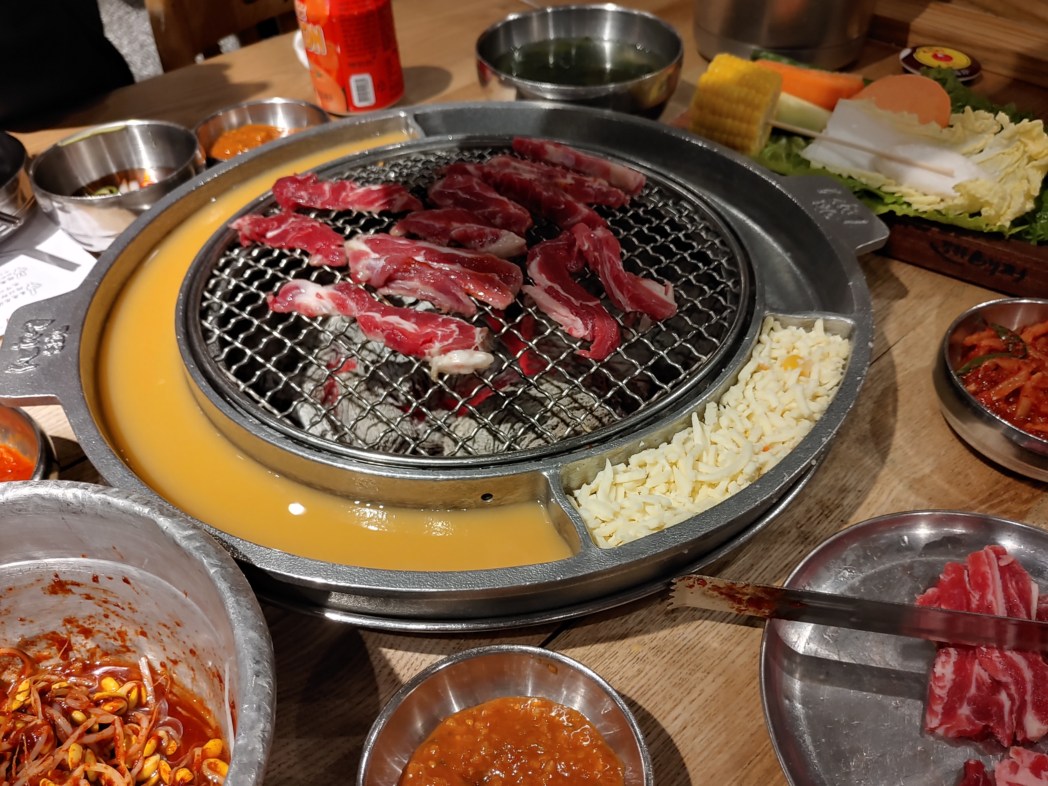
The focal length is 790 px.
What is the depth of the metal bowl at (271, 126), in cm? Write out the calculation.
Opposite edges: (201, 149), (319, 106)
Real span ≈ 8.1 cm
Span in the image = √((319 − 201)² + (149 − 106)²) = 126 px
Depth = focal length × real span ÷ span in the image = 790 × 8.1 ÷ 126 = 50.8 cm
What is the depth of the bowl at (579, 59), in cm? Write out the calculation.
Opposite edges: (476, 44), (682, 64)
Real span ≈ 14.2 cm
Span in the image = √((682 − 476)² + (64 − 44)²) = 207 px
Depth = focal length × real span ÷ span in the image = 790 × 14.2 ÷ 207 = 54.2 cm
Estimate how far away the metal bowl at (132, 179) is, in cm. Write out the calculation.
Opposite edges: (59, 226), (183, 126)
Real span ≈ 9.2 cm
Span in the image = √((183 − 59)² + (226 − 126)²) = 159 px
Depth = focal length × real span ÷ span in the image = 790 × 9.2 ÷ 159 = 45.7 cm
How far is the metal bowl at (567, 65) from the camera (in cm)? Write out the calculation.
Opposite edges: (475, 44), (681, 65)
Real span ≈ 14.2 cm
Span in the image = √((681 − 475)² + (65 − 44)²) = 207 px
Depth = focal length × real span ÷ span in the image = 790 × 14.2 ÷ 207 = 54.2 cm
